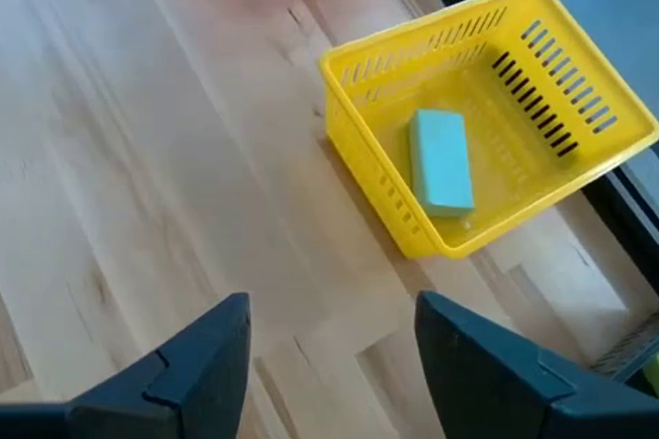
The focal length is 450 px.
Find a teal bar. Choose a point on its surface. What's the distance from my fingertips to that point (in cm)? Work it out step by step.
Where the fingertips would meet: pixel (339, 312), depth ≈ 10.9 cm
Teal bar: pixel (440, 159), depth ≈ 25.3 cm
Ahead = object depth - fingertip depth = 25.3 - 10.9 = 14.4 cm
Right of the fingertips ≈ 7.1 cm
Down from the fingertips ≈ -6.1 cm
Straight-line distance = √(ahead² + right² + down²) = √(14.4² + 7.1² + (-6.1)²) = 17.2 cm
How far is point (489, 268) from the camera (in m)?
0.26
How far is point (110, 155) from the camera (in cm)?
24.0
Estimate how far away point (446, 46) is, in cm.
26.3
